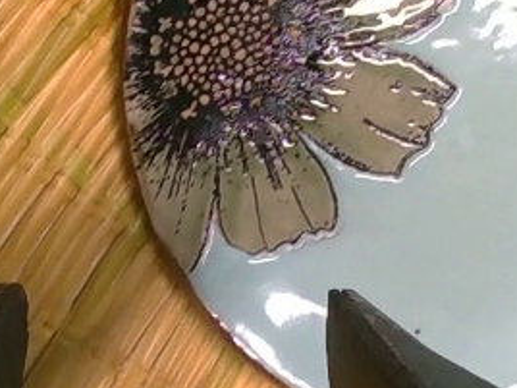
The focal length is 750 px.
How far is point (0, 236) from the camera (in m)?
0.149
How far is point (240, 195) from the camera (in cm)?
17.4
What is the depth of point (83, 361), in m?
0.168
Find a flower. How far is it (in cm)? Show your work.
Pixel: (271, 10)
Edge pixels: (129, 24), (407, 36)
Size in pixels = sqrt((407 - 129)^2 + (36 - 24)^2) = 278 px
Real size ≈ 6.1 cm
Distance from the camera = focal length * real size / size in pixels = 750 * 6.1 / 278 = 16.5 cm
